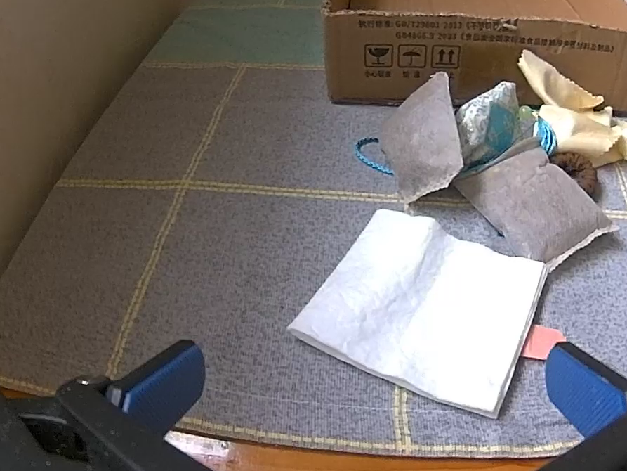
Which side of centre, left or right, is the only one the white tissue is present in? right
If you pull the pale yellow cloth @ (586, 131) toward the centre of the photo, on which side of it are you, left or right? left
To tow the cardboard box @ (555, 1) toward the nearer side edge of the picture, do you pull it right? yes
